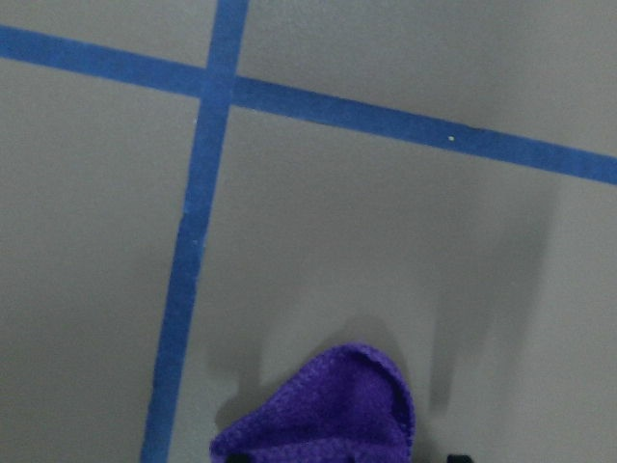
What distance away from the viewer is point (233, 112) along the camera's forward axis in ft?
0.503

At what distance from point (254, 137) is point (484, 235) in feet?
0.303

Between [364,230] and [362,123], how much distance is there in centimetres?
3.8

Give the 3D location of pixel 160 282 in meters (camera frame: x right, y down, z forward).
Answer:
(-0.053, 0.019, 0.159)

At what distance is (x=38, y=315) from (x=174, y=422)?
0.203ft

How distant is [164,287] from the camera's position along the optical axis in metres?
0.159

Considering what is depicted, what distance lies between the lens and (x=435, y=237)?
166mm

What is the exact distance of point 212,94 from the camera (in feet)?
0.498

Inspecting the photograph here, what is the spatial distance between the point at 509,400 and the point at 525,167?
9.2 cm

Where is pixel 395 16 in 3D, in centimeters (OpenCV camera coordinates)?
(3.0, -7.4, 15.4)

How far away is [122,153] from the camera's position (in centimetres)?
15.2

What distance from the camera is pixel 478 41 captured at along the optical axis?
6.23 inches

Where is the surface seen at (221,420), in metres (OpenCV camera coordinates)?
(-0.033, 0.071, 0.168)

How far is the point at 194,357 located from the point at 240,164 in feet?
0.237

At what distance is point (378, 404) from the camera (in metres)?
0.162

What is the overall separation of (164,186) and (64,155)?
34 mm

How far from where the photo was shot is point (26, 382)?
159mm

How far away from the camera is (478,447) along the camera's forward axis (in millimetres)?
179
